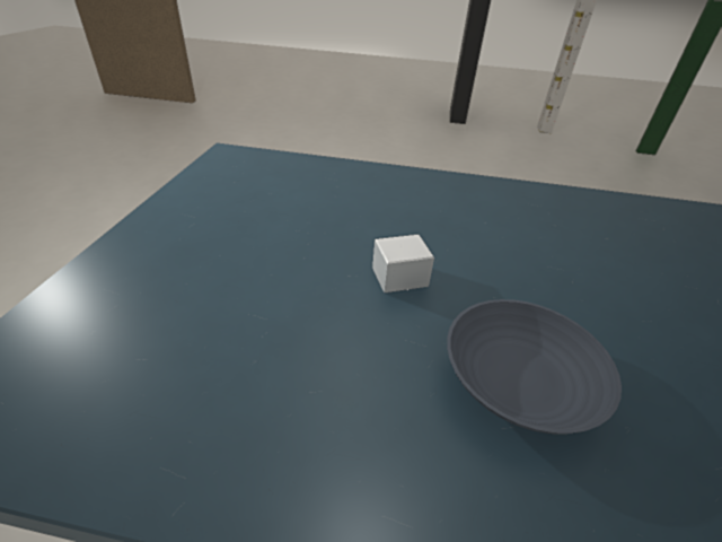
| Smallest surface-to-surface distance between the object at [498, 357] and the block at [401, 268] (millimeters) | 67 mm |
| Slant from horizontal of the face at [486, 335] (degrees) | 31 degrees |
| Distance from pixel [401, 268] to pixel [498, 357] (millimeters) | 126 mm |
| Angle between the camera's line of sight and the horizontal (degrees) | 38 degrees |
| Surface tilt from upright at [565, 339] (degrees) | 43 degrees |
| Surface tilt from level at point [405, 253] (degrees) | 1 degree |
